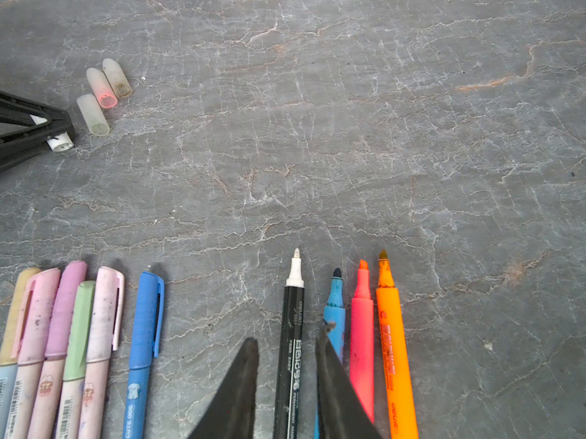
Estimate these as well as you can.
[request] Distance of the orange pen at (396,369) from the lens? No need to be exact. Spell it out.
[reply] one hundred fifty-seven millimetres
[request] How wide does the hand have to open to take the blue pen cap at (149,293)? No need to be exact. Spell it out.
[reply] eighteen millimetres
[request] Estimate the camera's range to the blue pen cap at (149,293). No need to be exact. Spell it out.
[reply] one hundred seventy-seven millimetres
